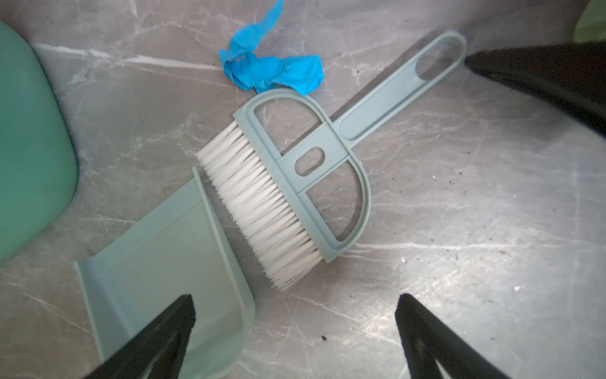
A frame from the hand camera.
1. is the small blue scrap at (x=255, y=73) on the right or left of the robot hand in this shot?
A: left B: right
A
2. Toward the small blue scrap at (x=255, y=73) in the image: is the dustpan at (x=171, y=257) moved up or down?
A: up B: down
A
3. Horizontally in the frame, is the dustpan at (x=171, y=257) to the right or left of the hand?
A: left B: right
A
